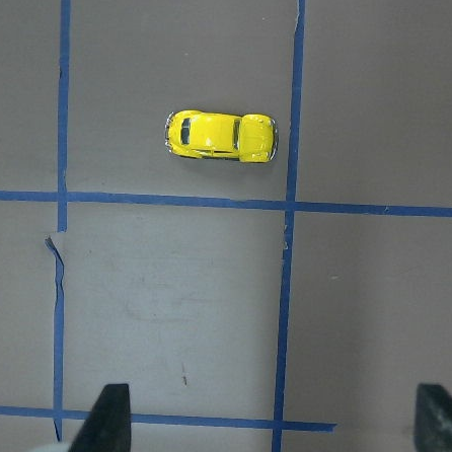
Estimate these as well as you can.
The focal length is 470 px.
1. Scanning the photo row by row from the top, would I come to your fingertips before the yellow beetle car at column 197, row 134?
no
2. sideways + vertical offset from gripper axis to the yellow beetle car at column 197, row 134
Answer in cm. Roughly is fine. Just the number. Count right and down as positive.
[-5, -11]
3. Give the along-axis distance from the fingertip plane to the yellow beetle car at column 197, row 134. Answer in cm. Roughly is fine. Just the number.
30
